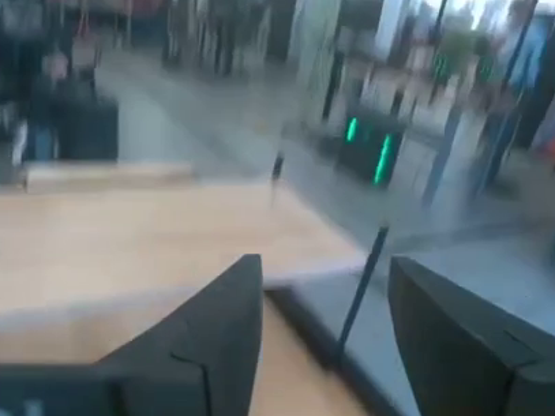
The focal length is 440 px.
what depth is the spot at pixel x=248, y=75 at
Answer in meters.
4.81 m
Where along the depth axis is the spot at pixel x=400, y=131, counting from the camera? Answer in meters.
3.87 m
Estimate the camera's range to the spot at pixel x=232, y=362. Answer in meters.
0.08 m
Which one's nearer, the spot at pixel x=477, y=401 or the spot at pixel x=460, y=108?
the spot at pixel x=477, y=401
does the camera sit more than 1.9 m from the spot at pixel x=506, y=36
yes
